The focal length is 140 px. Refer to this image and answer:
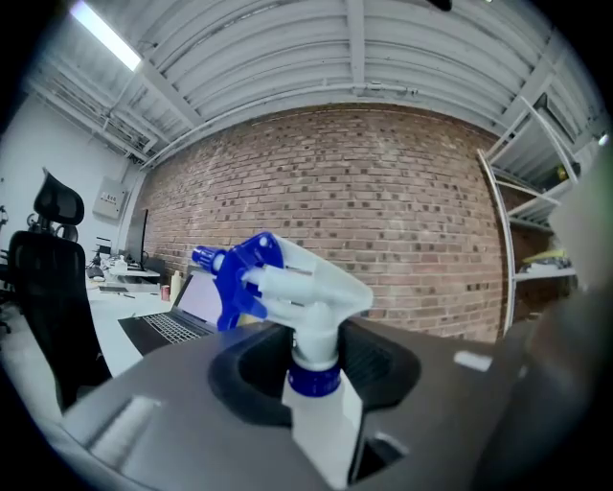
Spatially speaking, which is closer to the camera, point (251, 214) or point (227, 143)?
point (251, 214)

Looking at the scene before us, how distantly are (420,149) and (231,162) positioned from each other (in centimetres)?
148.3

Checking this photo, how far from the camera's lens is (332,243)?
0.763 m

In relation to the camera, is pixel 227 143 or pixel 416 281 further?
pixel 227 143

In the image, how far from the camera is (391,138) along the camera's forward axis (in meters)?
0.817

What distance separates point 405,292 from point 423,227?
1.214ft

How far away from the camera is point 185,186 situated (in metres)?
1.147

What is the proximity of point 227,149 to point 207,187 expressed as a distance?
1.401ft

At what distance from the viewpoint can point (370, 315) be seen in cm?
65.2

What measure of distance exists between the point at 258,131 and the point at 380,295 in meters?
1.582

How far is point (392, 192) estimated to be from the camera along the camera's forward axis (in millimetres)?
750

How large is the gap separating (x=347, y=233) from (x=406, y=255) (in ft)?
1.115

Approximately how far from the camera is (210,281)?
564 millimetres

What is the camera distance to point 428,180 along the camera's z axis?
2.349ft

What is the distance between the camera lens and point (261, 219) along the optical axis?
2.872ft

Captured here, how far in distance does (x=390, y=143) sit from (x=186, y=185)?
1845mm

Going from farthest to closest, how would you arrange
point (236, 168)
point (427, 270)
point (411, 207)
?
point (236, 168), point (411, 207), point (427, 270)

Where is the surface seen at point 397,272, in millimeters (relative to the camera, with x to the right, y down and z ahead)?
(456, 141, 668)

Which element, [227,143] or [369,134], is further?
[227,143]

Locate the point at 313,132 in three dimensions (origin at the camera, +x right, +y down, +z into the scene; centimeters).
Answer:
(4.2, -86.6, 94.7)

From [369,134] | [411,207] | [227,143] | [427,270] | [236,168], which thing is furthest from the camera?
[227,143]

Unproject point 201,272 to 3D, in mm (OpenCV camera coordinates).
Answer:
(-516, 133, 602)

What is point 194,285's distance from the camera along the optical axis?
558 millimetres
